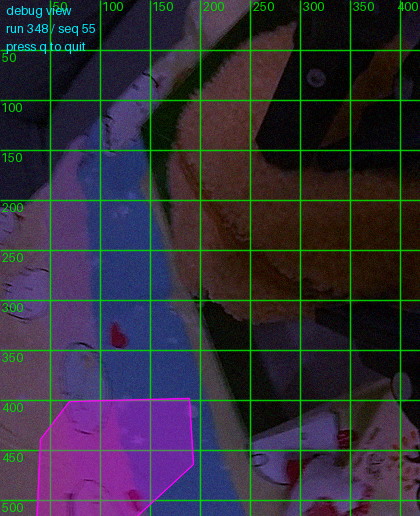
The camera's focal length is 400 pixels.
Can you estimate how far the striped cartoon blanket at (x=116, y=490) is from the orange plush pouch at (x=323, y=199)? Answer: 14.0 inches.
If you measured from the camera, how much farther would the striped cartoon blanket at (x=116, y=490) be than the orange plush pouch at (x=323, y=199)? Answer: 9.2 inches.
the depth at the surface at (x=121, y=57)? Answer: 19.4 inches.
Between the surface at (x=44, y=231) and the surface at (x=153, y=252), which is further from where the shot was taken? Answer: The surface at (x=44, y=231).
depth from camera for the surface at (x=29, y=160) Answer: 24.3 inches.
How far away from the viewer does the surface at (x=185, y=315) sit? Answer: 11.6 inches.
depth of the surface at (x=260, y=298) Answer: 4.5 inches.
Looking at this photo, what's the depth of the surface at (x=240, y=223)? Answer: 4.3 inches.
